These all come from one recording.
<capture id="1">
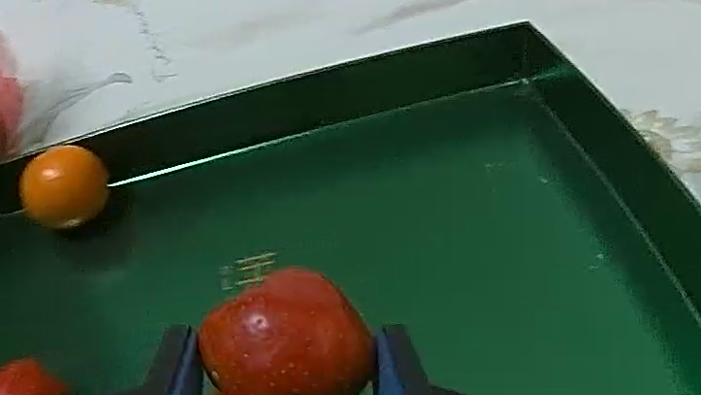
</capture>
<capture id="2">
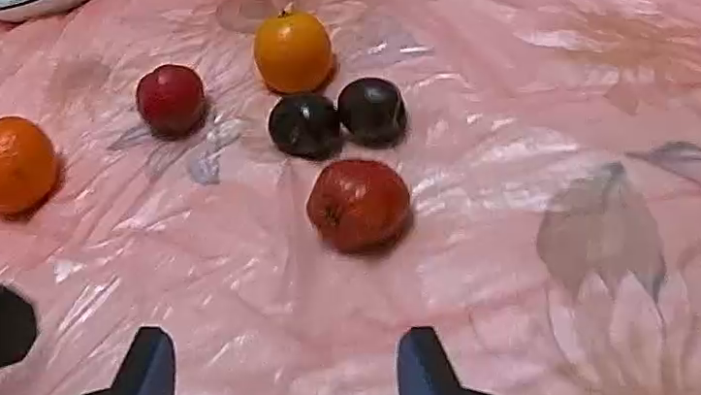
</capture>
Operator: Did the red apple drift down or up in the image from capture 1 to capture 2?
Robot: up
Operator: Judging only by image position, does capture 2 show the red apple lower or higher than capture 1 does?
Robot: higher
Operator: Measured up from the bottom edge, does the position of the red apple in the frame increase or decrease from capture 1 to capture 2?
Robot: increase
